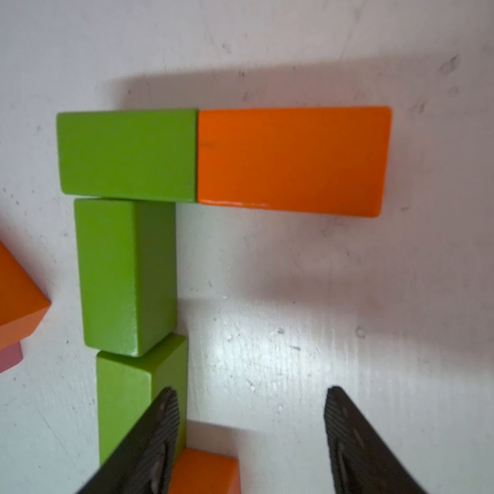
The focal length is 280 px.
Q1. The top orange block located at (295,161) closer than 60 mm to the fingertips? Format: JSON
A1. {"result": false}

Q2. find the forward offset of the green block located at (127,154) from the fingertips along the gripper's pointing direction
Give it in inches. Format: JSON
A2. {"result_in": 1.7}

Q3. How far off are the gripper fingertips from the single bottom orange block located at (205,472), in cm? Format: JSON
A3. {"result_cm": 7.6}

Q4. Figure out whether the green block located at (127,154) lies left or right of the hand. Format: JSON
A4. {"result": "left"}

